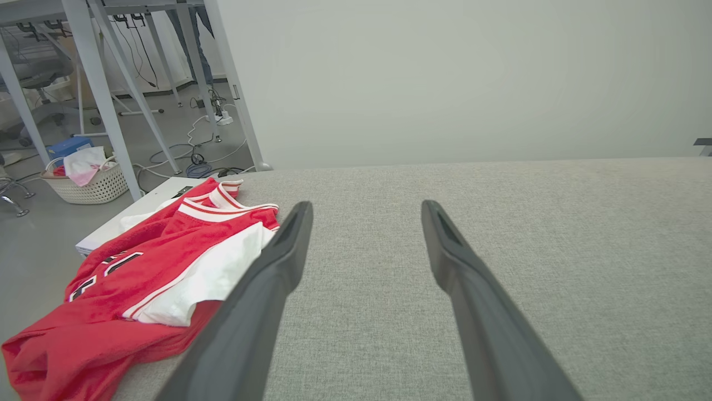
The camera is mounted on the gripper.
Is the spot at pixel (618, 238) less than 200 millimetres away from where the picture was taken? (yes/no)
no
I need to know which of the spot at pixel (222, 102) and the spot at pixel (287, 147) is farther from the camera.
the spot at pixel (222, 102)
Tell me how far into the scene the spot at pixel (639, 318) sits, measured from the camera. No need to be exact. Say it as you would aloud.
two hundred eleven millimetres
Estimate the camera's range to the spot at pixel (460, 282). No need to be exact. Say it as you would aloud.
seventy-three millimetres
